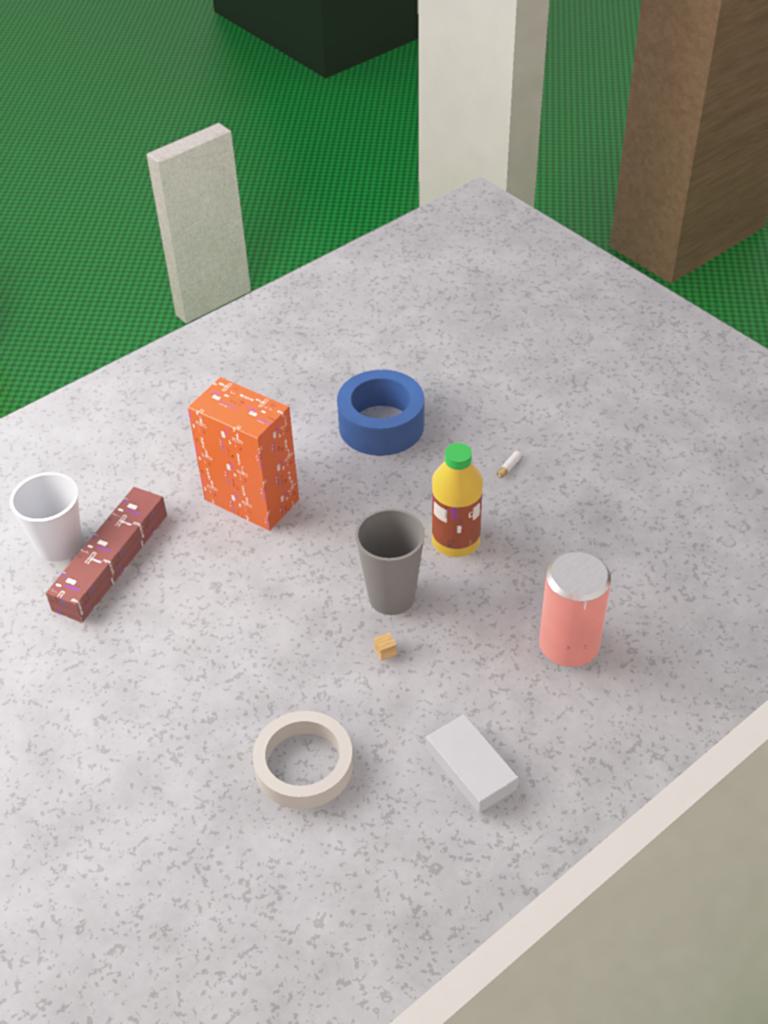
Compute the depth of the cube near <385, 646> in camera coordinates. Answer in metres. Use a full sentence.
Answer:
Relative to the camera, the cube near <385, 646> sits at a depth of 1.4 m.
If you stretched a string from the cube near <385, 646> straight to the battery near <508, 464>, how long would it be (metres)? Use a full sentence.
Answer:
The real-world distance between the cube near <385, 646> and the battery near <508, 464> is approximately 0.3 m.
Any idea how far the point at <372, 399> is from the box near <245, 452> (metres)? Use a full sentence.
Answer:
As the crow flies, the point at <372, 399> to the box near <245, 452> is 0.3 m.
